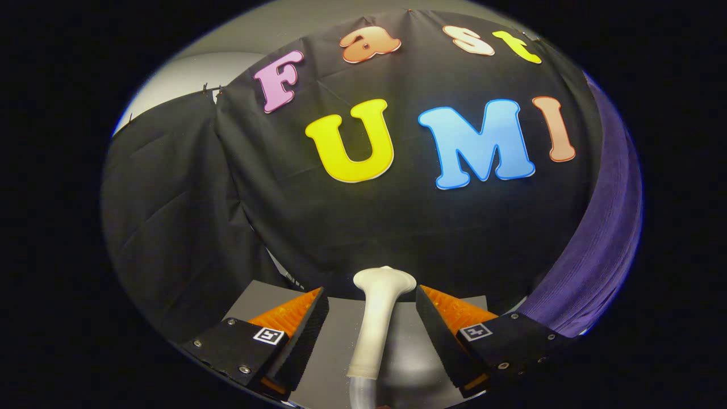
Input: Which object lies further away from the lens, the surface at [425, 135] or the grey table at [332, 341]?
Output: The surface at [425, 135]
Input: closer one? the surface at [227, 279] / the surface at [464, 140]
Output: The surface at [464, 140]
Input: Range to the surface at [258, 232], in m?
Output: 0.789 m
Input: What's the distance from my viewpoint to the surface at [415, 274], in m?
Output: 0.751 m
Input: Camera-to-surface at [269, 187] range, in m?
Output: 0.723 m
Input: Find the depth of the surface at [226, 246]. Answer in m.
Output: 0.681 m
